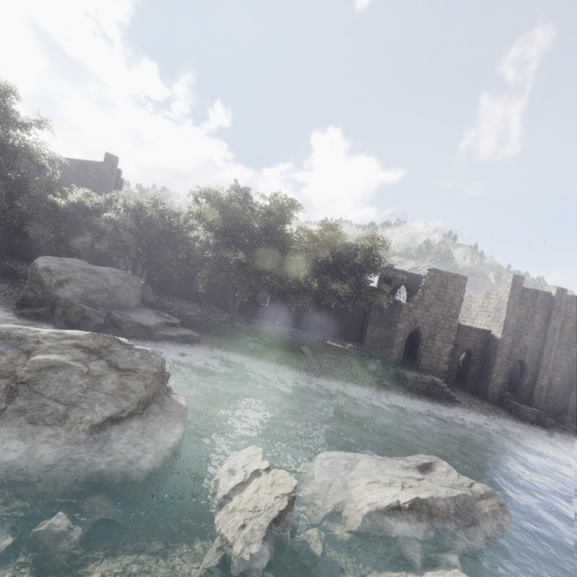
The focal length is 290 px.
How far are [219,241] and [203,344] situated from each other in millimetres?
7371

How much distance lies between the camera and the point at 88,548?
6.18 meters

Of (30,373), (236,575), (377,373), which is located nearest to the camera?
(236,575)

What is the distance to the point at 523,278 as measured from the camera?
93.5 ft

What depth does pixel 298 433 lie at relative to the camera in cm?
1391

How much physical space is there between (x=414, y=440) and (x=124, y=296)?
19970mm

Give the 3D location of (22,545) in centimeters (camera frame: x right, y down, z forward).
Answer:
(-542, 525, 589)

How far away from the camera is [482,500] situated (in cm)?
979

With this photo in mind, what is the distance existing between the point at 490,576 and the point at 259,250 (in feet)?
69.3

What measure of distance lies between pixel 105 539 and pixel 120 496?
1030 mm

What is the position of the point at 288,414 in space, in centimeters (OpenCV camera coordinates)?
(-2, 666, 1528)

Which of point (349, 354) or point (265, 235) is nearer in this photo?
point (265, 235)

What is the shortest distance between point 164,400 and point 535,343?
35.1 metres

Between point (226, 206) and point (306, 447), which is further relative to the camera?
point (226, 206)

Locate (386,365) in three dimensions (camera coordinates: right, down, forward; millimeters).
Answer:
(9081, 7156, 26781)

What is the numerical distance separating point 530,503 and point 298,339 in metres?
18.0

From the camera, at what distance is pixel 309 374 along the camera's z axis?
2092 centimetres

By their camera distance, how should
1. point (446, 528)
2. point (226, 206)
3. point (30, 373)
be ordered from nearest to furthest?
point (30, 373)
point (446, 528)
point (226, 206)

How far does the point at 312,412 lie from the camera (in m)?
16.1

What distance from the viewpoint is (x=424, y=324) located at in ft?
88.9

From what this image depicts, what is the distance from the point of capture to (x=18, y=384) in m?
7.78

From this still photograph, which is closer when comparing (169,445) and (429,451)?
(169,445)

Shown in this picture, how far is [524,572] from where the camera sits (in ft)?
29.3
